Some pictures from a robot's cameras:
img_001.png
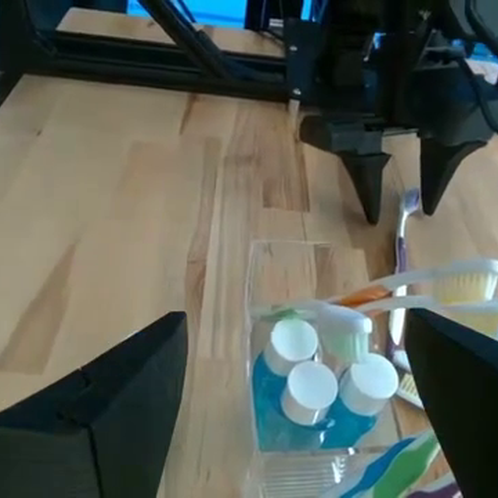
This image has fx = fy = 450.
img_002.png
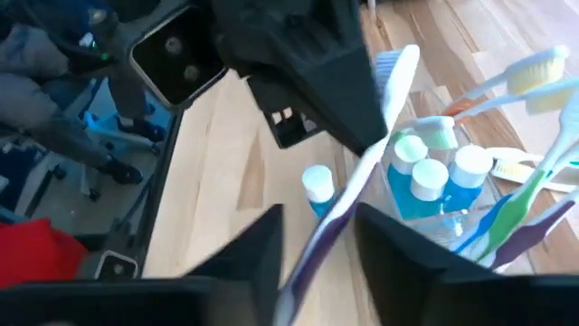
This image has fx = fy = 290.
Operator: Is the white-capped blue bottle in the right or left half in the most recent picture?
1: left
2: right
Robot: 2
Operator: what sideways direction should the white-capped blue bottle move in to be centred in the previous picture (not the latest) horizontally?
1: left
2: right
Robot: 1
